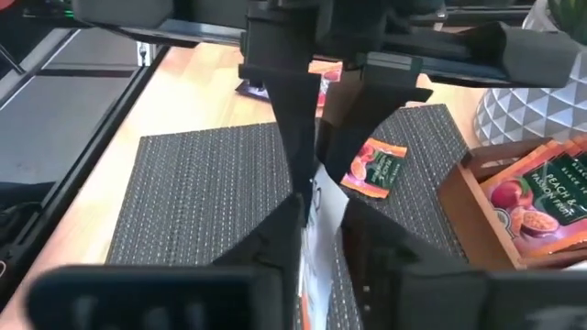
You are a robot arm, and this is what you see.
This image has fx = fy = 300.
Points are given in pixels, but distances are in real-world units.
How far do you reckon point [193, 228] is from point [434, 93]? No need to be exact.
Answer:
12 inches.
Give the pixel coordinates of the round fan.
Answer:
Round fan not visible.
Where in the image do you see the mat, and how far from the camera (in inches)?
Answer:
[413, 206], 11 inches
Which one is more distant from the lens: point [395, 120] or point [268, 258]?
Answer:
Point [395, 120].
